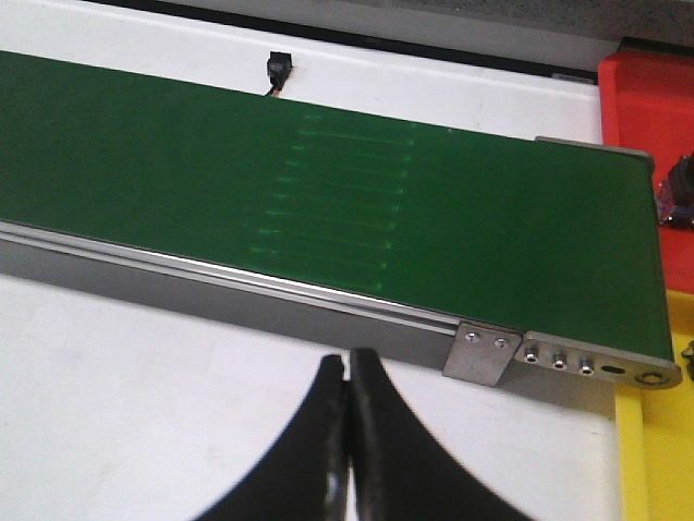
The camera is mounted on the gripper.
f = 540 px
Prompt: Which one is more distant from the lens: the point at x=633, y=494 or the point at x=257, y=208? Return JSON.
Response: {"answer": "point at x=257, y=208"}

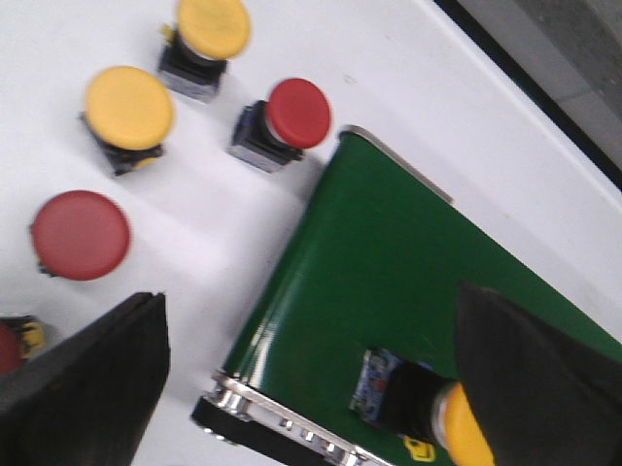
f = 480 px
Prompt: Which one is more distant from the lens: the green conveyor belt @ x=408, y=252 or the point at x=147, y=89? Return JSON.
Response: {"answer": "green conveyor belt @ x=408, y=252"}

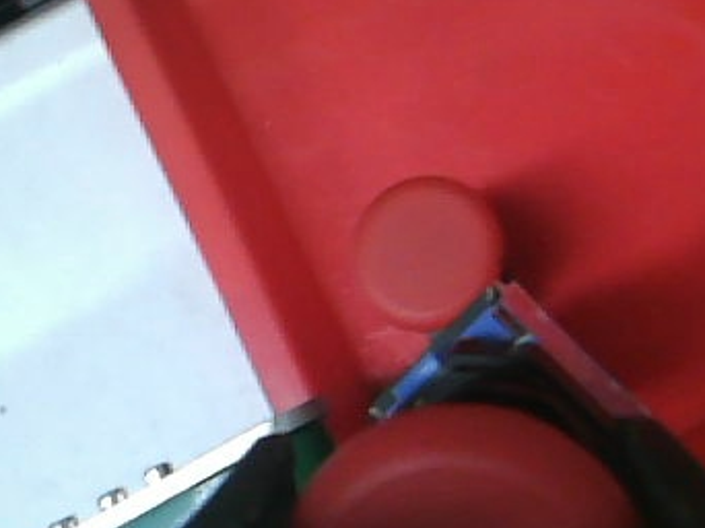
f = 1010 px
Prompt: Which one is more distant from the lens: the point at x=254, y=450 or the point at x=174, y=17? Return JSON.
Response: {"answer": "point at x=174, y=17"}

